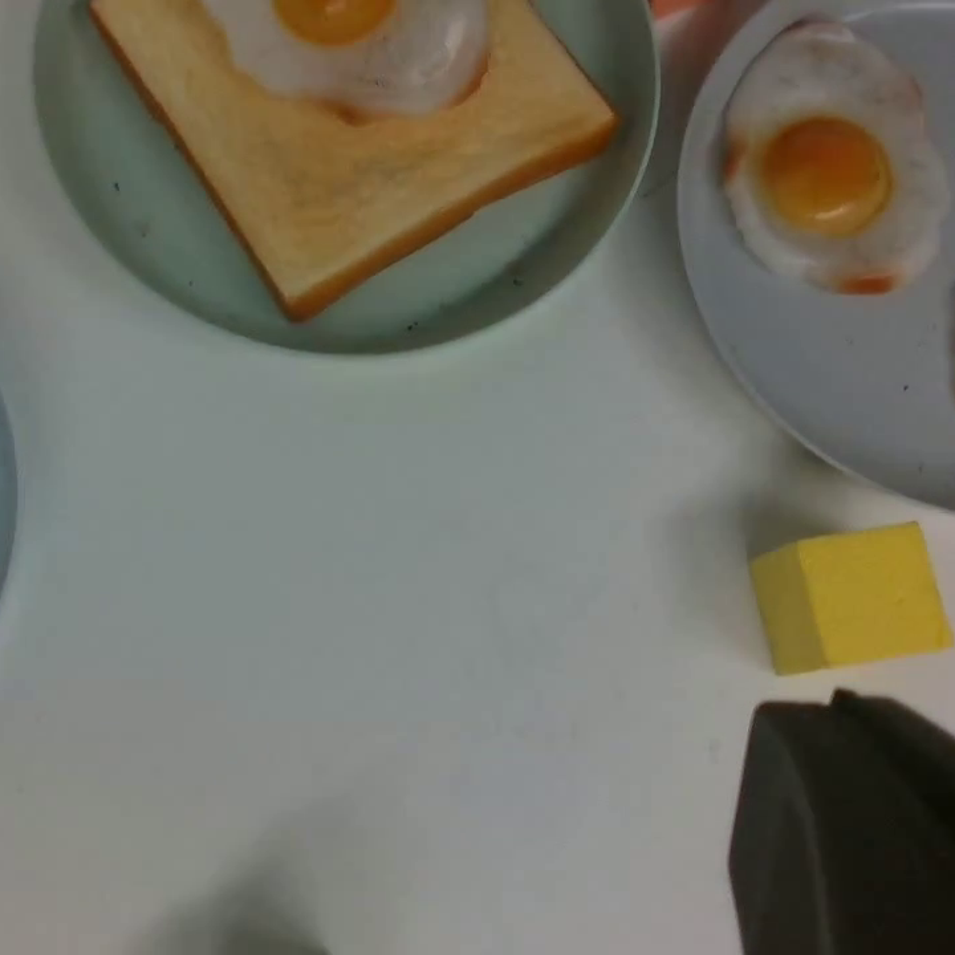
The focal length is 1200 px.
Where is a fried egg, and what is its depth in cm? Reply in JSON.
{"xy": [834, 163], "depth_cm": 37.0}
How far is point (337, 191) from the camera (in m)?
0.350
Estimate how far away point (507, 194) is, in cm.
36.9
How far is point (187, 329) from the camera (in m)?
0.366
